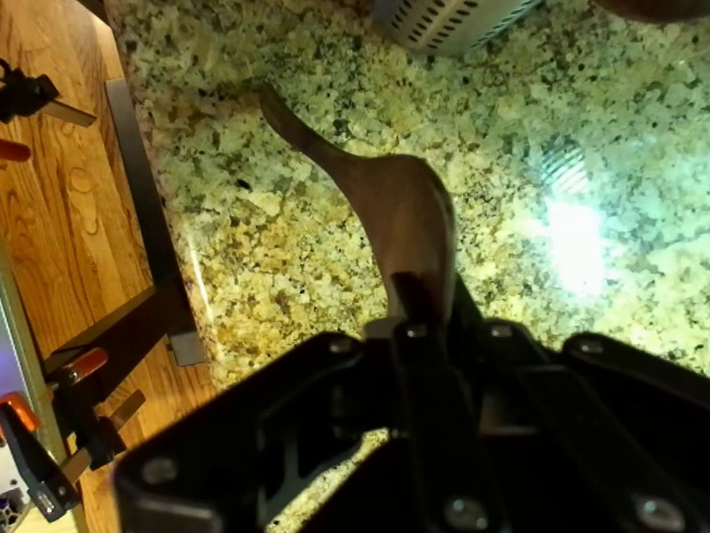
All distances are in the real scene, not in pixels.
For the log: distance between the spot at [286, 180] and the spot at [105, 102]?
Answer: It's about 1060 mm.
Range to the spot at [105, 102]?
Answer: Close to 1275 mm.
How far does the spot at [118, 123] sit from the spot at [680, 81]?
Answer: I get 1146 mm.
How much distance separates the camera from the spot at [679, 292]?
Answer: 473 mm or so.
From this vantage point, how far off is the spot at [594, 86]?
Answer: The camera is 444 mm from the spot at [594, 86].
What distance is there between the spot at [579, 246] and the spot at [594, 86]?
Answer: It's about 129 mm.
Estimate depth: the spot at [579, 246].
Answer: Approximately 459 mm.
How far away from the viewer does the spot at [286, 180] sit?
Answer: Close to 426 mm.
